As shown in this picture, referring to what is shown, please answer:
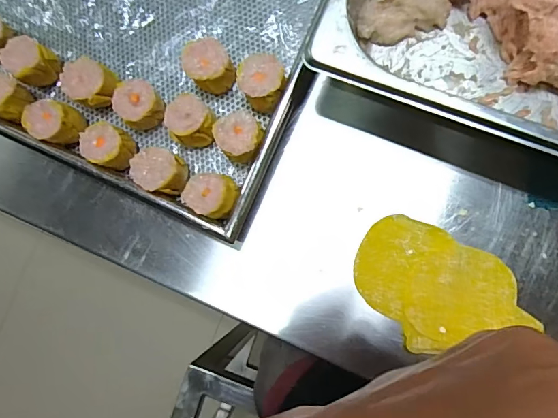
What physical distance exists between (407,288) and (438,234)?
0.157ft

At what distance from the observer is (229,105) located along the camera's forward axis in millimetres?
353

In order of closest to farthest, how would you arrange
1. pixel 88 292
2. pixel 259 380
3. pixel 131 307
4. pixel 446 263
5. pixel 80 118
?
1. pixel 446 263
2. pixel 80 118
3. pixel 259 380
4. pixel 88 292
5. pixel 131 307

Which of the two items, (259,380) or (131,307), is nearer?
(259,380)

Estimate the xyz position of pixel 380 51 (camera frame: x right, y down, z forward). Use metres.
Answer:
(0.083, -0.129, 0.341)

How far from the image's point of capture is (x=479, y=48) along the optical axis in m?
0.330

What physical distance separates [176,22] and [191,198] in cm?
16.7

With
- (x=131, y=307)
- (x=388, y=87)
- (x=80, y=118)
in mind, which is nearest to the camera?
(x=388, y=87)

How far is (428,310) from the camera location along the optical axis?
313mm

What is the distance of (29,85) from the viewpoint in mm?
365

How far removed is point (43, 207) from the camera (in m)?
0.369

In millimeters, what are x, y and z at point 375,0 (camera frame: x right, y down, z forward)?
(76, -165, 330)

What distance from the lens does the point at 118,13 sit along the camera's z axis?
1.222ft

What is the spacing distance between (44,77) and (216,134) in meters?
0.166

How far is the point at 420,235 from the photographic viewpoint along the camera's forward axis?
12.63 inches

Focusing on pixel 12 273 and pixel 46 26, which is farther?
pixel 12 273

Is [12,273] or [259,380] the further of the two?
[12,273]

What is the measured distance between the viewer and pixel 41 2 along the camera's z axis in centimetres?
38.1

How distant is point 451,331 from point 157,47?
33.6cm

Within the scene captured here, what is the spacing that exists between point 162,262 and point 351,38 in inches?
8.90

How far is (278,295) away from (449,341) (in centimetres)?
34.1

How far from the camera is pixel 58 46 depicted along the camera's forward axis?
0.374 meters

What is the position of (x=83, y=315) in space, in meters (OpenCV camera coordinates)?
(-0.884, 0.482, 1.882)
